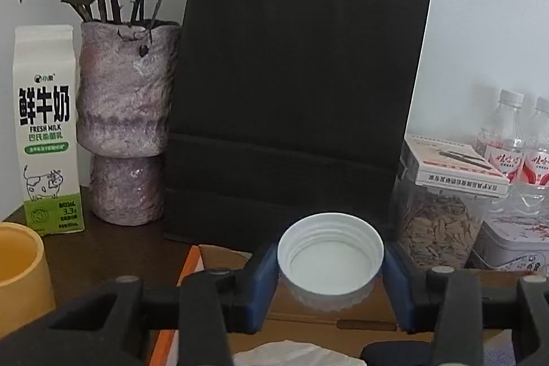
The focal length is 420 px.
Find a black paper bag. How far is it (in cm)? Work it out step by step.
Position in the image: (295, 111)
Edge pixels: (179, 51), (412, 89)
Size in the image = √((412 - 179)² + (89 - 51)²) = 236 px
Actual size ≈ 25.0 cm
Depth = focal length · actual size / size in the image = 420 · 25.0 / 236 = 44.5 cm
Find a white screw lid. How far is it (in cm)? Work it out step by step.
Position in the image: (330, 258)
Edge pixels: (330, 212), (330, 310)
Size in the image = 310 - 212 = 98 px
Actual size ≈ 3.2 cm
Depth = focal length · actual size / size in the image = 420 · 3.2 / 98 = 13.7 cm
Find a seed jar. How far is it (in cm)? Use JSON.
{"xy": [442, 224], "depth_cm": 47.9}
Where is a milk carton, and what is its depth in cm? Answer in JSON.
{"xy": [47, 128], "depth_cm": 37.5}
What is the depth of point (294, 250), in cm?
13.1
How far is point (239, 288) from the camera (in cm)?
9.7
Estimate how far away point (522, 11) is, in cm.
53.0
